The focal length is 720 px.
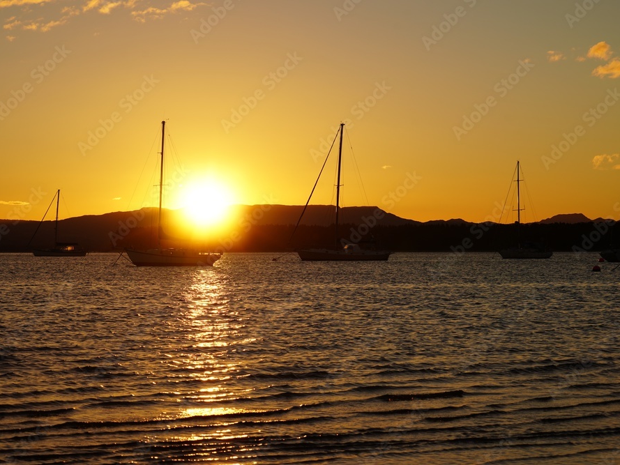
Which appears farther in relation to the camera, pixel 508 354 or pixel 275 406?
pixel 508 354

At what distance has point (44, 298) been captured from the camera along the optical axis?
50.4m

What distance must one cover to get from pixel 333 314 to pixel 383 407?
22.7 m

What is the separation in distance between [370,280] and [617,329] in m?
46.8

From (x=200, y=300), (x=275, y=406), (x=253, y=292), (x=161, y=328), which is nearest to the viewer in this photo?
(x=275, y=406)

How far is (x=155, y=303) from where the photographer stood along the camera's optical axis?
46235 mm

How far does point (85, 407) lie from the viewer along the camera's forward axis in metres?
15.5

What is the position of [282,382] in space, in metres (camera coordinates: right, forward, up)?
(-0.73, 18.77, -3.93)

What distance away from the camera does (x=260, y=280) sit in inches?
3145

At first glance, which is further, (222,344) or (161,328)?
(161,328)

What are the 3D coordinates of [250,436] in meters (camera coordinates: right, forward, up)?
(-1.10, 13.33, -3.79)

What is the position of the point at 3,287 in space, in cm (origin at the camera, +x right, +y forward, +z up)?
(-2792, 6513, -503)

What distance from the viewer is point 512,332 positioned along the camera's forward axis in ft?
98.4

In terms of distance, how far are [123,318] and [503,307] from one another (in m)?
22.2

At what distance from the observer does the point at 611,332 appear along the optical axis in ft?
98.3

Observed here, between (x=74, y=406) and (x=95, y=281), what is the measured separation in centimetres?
6294

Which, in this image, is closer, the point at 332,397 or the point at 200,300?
the point at 332,397

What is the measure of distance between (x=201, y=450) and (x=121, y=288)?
5312cm

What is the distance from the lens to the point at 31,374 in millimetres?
19727

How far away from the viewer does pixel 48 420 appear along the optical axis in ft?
47.0

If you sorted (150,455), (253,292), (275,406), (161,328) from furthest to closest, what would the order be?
(253,292) > (161,328) > (275,406) > (150,455)

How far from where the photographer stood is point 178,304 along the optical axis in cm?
4597

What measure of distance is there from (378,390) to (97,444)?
7.46 metres
